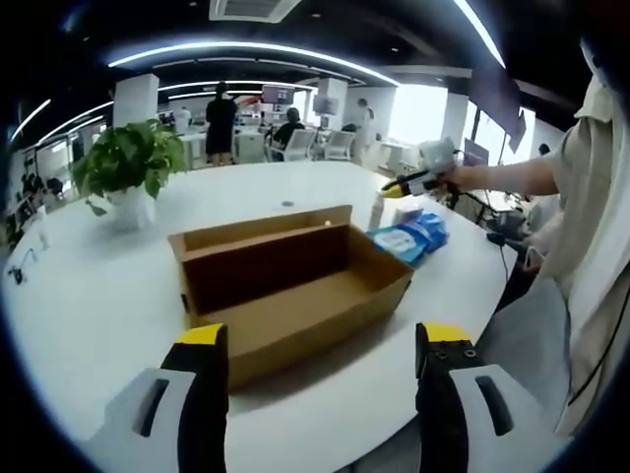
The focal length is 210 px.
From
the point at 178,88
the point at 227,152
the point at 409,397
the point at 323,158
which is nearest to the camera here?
the point at 409,397

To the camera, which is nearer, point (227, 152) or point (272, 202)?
point (272, 202)

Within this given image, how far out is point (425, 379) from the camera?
67 millimetres

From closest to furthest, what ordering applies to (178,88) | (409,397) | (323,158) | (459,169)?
1. (409,397)
2. (459,169)
3. (323,158)
4. (178,88)

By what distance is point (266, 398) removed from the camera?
178mm

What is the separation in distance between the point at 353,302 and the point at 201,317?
0.24m

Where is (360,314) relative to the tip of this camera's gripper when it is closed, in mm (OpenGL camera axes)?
(48, -45, -109)

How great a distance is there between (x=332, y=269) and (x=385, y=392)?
243 millimetres

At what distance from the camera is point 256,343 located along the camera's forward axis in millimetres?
239

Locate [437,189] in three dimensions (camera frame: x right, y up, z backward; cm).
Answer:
(25.6, 10.1, -40.6)

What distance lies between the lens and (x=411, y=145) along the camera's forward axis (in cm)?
452.6

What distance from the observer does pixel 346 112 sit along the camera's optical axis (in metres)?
5.80

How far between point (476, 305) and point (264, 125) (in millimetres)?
3666

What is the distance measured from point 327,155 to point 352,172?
2.34 meters

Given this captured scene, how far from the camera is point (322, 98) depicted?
329.1 centimetres

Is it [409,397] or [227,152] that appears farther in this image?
[227,152]

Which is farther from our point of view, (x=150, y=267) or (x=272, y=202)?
(x=272, y=202)

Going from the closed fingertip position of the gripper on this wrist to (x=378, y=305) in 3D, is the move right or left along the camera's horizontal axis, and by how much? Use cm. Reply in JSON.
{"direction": "right", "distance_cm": 7.5}

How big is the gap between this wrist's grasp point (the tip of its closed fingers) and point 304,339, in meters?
0.08

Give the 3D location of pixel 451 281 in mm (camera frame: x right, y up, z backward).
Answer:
(290, -105, -396)

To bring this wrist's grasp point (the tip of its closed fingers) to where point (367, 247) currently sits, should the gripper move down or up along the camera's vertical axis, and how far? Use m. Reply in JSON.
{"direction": "up", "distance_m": 0.028}

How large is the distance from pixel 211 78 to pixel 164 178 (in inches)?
244.15

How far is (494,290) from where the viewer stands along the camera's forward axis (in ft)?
1.22

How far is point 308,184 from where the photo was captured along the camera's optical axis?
81.9 cm

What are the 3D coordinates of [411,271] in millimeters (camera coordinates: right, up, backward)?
(127, -52, -274)

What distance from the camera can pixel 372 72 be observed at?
393.1cm

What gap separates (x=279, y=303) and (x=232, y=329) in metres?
0.09
